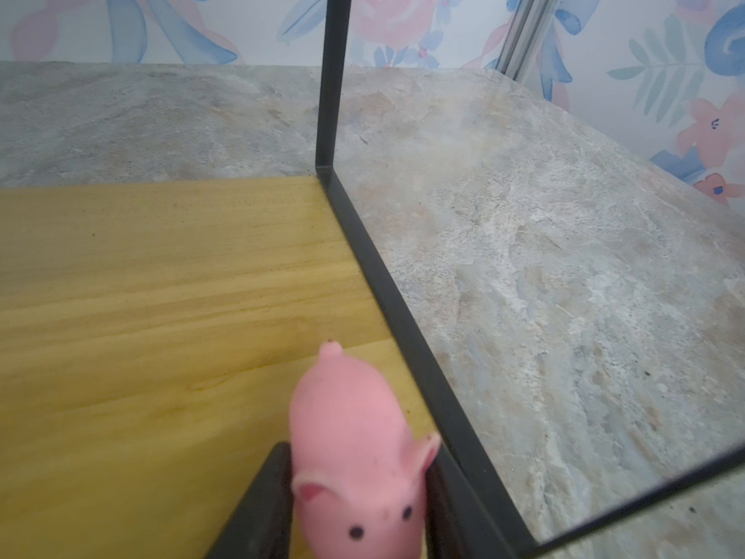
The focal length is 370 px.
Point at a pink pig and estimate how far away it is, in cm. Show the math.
Location: (360, 462)
Endpoints: (292, 454), (436, 454)
Size in the image = 436 - 292 = 144 px
Physical size: about 3.3 cm
Distance from the camera = focal length * physical size / size in the image = 370 * 3.3 / 144 = 8.5 cm
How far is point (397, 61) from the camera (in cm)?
49.9
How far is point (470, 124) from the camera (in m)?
0.38
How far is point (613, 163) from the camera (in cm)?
36.9
